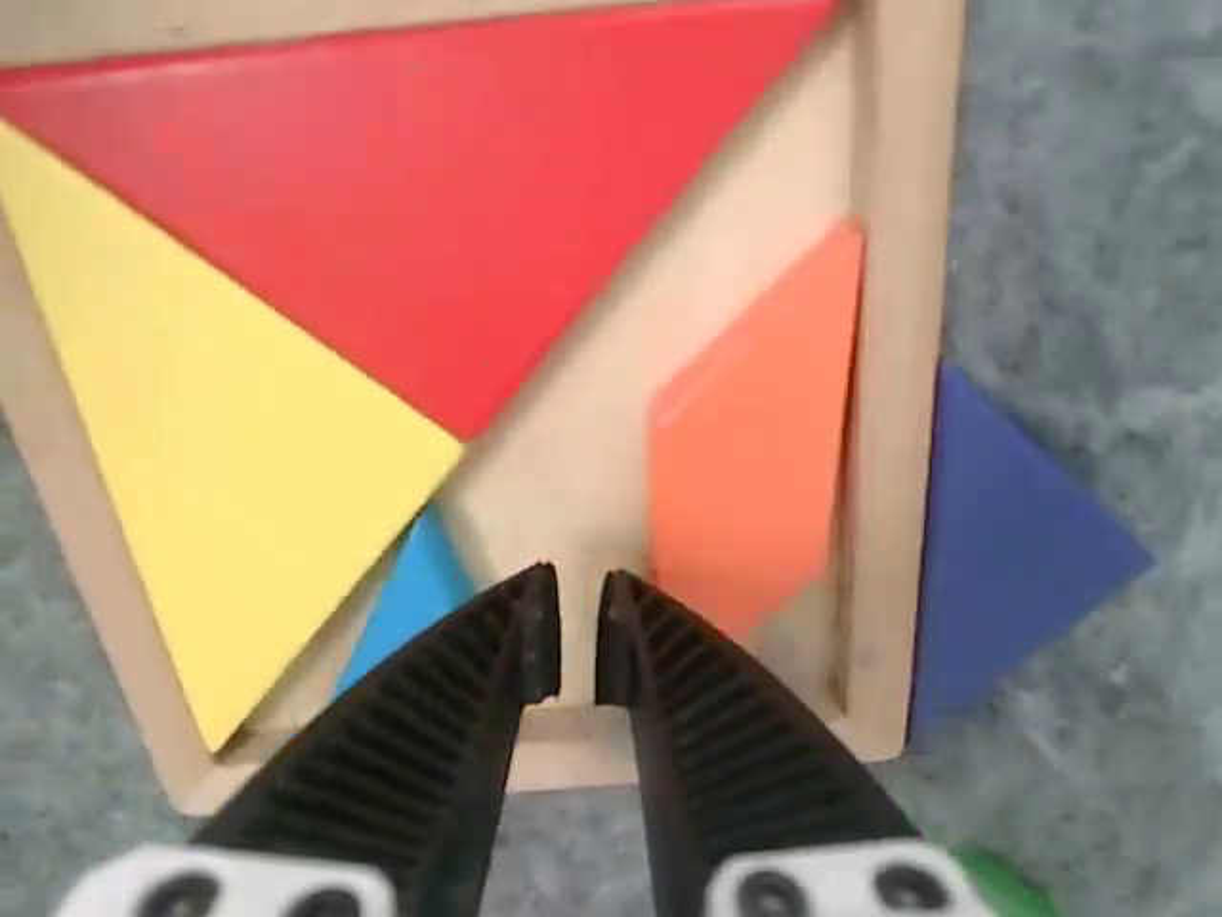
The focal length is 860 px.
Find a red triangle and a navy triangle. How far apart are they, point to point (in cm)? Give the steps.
Red triangle: pixel (442, 191), depth: about 11.2 cm
Navy triangle: pixel (1012, 545), depth: about 13.5 cm
Difference in the image plane: about 9.7 cm
Depth difference = 13.5 - 11.2 = 2.3 cm
Total distance = sqrt(difference in the image plane^2 + depth difference^2) = sqrt(9.7^2 + 2.3^2) = 10.0 cm
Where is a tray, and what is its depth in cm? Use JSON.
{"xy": [898, 287], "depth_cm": 11.9}
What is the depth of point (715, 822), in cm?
8.3
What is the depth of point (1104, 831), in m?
0.17
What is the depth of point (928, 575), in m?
0.14
